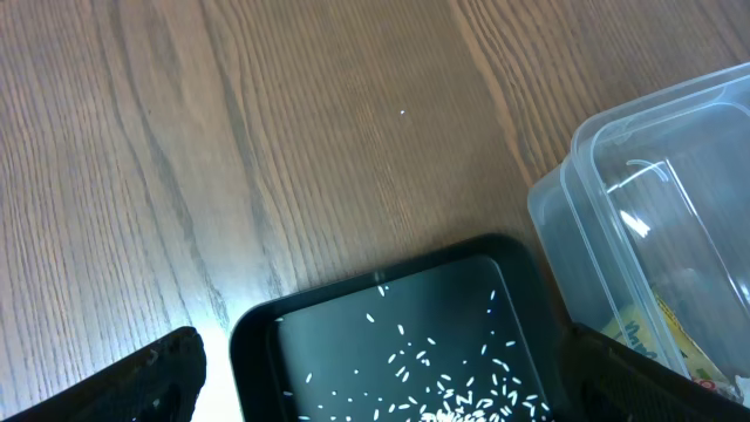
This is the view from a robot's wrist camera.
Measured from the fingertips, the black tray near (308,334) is 6.9 in away.
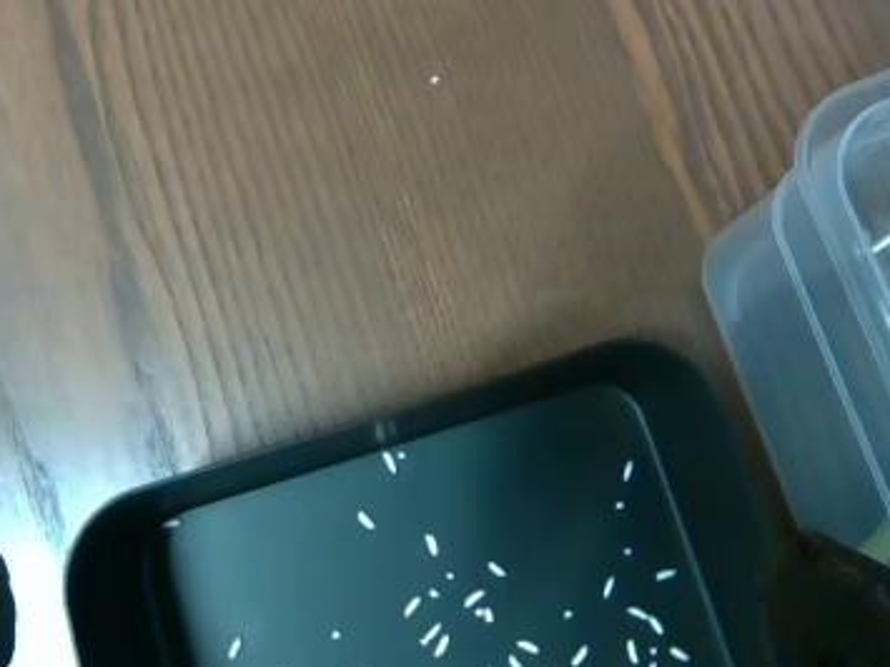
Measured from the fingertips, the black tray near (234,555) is 6.9 in away.
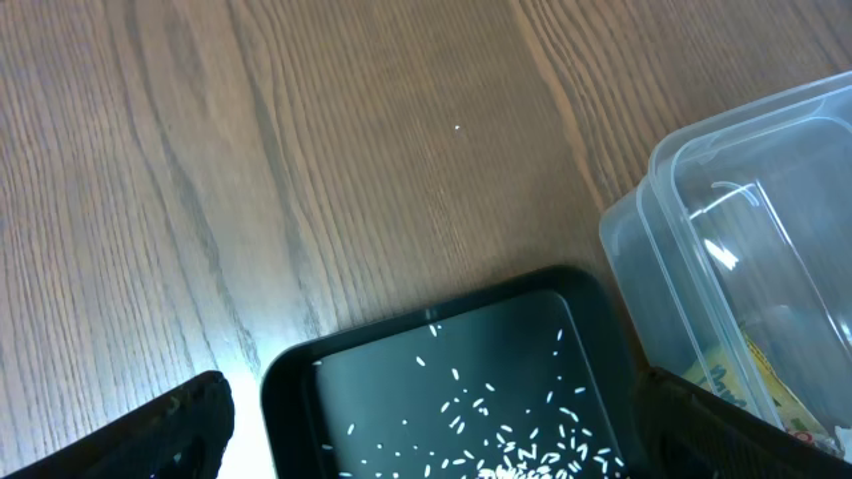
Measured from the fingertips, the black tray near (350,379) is 6.9 in away.
